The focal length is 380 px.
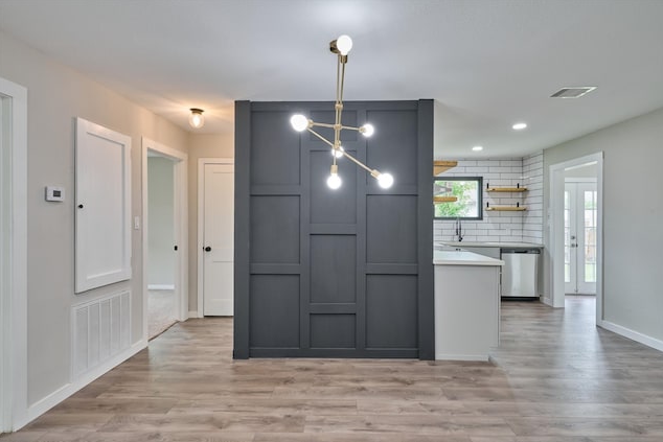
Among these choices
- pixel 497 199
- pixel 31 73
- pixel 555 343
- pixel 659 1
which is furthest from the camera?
pixel 497 199

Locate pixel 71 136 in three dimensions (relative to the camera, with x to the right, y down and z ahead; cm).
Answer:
(-193, -63, 282)

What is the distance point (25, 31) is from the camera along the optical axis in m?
2.25

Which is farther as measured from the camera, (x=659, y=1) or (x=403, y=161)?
(x=403, y=161)

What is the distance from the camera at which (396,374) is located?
3.19m

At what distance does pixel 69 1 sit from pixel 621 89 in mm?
3971

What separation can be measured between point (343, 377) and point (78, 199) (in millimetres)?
2479

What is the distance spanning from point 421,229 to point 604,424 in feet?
6.09

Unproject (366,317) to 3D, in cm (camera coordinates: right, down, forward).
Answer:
(33, 90, 354)

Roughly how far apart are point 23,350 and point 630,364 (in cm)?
475

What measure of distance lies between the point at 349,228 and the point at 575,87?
7.22ft

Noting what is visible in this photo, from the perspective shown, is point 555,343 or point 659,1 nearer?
point 659,1

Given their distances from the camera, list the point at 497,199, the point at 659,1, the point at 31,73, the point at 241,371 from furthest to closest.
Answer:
the point at 497,199 → the point at 241,371 → the point at 31,73 → the point at 659,1

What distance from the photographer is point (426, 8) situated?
6.55 ft

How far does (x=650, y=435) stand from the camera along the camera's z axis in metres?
2.30

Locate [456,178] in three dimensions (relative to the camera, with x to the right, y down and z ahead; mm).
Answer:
(2193, -752, 6682)

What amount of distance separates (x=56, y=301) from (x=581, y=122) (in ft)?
17.4

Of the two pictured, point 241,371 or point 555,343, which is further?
point 555,343

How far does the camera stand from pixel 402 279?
3.55 metres

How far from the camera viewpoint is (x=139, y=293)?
3739 mm

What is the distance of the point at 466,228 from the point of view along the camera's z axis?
21.9 ft

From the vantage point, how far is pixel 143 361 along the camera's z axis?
11.4 ft

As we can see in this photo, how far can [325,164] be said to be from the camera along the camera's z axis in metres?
3.55
